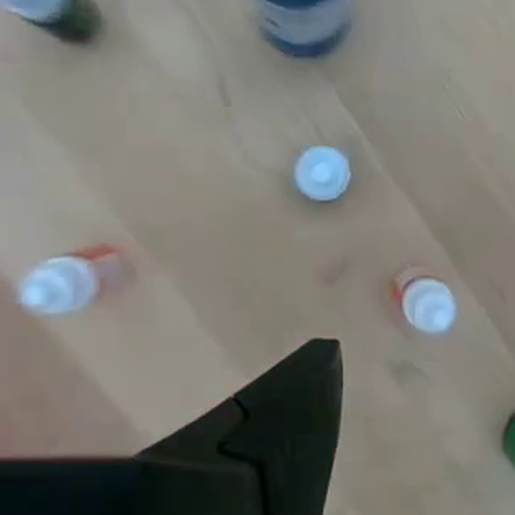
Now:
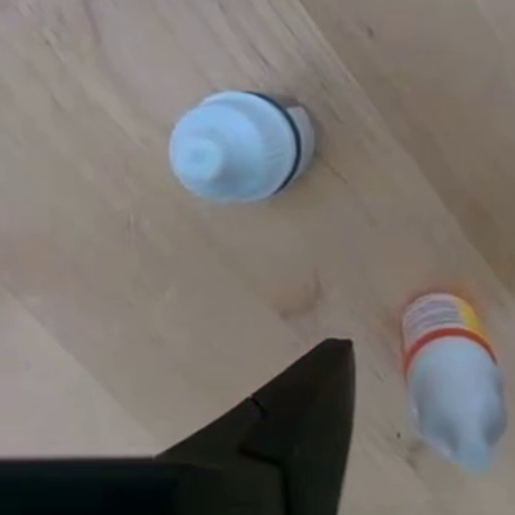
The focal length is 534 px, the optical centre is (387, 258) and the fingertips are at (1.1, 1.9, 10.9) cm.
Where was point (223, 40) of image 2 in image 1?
[301, 124]
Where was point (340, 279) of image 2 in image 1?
[359, 257]
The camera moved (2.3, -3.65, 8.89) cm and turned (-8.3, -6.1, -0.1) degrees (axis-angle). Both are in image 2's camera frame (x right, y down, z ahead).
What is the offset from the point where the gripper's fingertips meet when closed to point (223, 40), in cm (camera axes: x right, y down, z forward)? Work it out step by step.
In image 1: (301, 124)
Lens distortion: small
Without the rotation = (301, 124) rotated by (8.3, 6.1, 0.1) degrees = (356, 40)
Shift in x = 356 − 223 = 133 px
Pixels from centre = 356 − 387 = -31 px
Depth = (focal length × move right − pixels from centre × move ahead) / shift = (534 × 2.3 − (-31) × 8.89) / 133 = (1228.2 − (-275.59)) / 133 = 1503.79 / 133 = 11.3 cm
Right of the camera = (x − centre x) × depth / focal length = (223 − 387) × 11.3 / 534 = -3.5 cm
Down from the camera = (y − centre y) × depth / focal length = (40 − 258) × 11.3 / 534 = -4.6 cm
From the fingertips = (right, down, depth) − fingertips = (-3.5, -4.6, 11.3) − (1.1, 1.9, 10.9) = (-4.6, -6.5, 0.4) cm
Is that point where the fingertips would close? no
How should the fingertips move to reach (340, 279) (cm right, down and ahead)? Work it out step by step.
In image 1: (359, 257)
Lens distortion: small
Without the rotation = (359, 257) rotated by (8.3, 6.1, 0.1) degrees = (416, 179)
Shift in y = 179 − 279 = -100 px
Pixels from centre = 179 − 258 = -79 px
Depth = (focal length × move down − pixels from centre × move ahead) / shift = (534 × (-3.65) − (-79) × 8.89) / (-100) = (-1949.1 − (-702.31)) / (-100) = -1246.79 / (-100) = 12.5 cm
Right of the camera = (x − centre x) × depth / focal length = (340 − 387) × 12.5 / 534 = -1.1 cm
Down from the camera = (y − centre y) × depth / focal length = (279 − 258) × 12.5 / 534 = 0.5 cm
From the fingertips = (right, down, depth) − fingertips = (-1.1, 0.5, 12.5) − (1.1, 1.9, 10.9) = (-2.2, -1.4, 1.6) cm
Is that point where the fingertips would close? no
